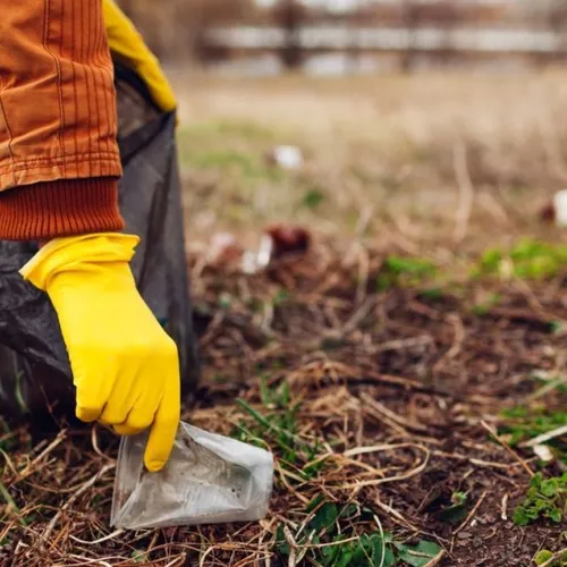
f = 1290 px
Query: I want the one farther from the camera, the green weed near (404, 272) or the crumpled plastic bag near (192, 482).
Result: green weed
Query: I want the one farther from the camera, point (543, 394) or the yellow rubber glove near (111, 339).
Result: point (543, 394)
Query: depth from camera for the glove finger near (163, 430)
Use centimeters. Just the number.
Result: 104.6
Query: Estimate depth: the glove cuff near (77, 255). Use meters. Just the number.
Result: 1.035
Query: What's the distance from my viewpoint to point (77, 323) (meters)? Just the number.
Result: 1.026
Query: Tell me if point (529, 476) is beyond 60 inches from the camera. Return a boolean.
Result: False
